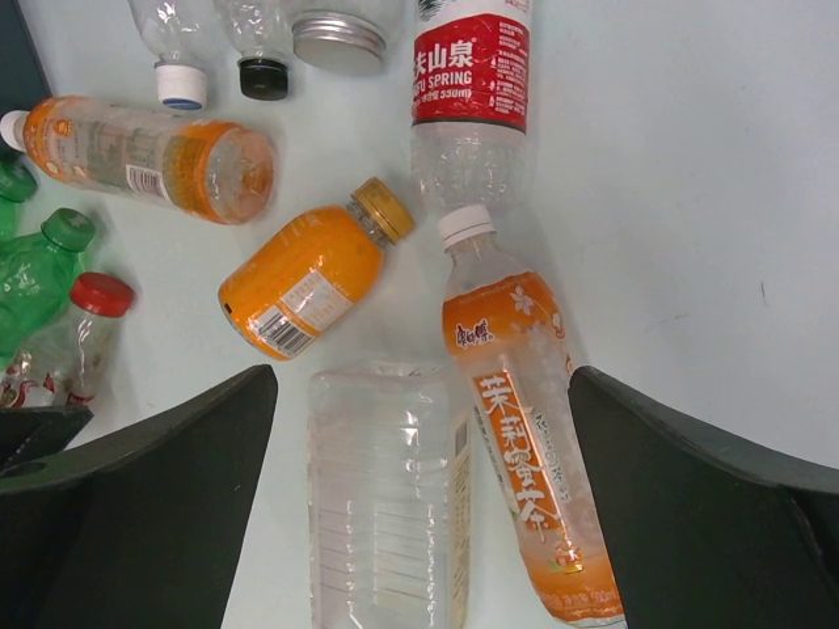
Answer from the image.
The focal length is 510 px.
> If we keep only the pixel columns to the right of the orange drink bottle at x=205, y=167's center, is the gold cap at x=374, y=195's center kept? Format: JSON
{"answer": "yes"}
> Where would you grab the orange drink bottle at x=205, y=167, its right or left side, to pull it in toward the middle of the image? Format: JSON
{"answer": "right"}
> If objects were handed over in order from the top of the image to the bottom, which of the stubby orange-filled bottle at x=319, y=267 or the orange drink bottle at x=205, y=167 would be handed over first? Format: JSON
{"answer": "the orange drink bottle"}
